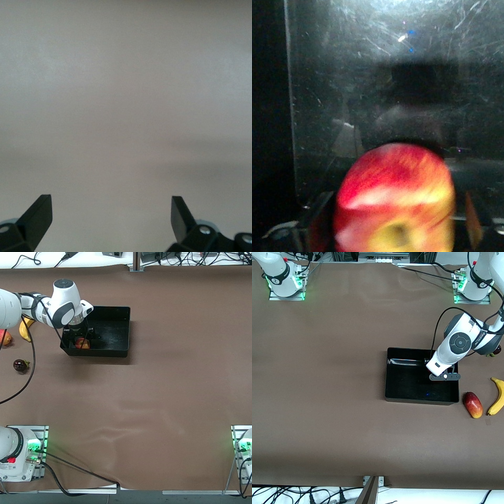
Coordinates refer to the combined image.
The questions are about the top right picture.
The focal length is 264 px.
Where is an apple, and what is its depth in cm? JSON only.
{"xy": [394, 203], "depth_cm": 13.4}
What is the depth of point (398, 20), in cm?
16.5
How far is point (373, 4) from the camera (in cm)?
16.2
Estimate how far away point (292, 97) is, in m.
0.180
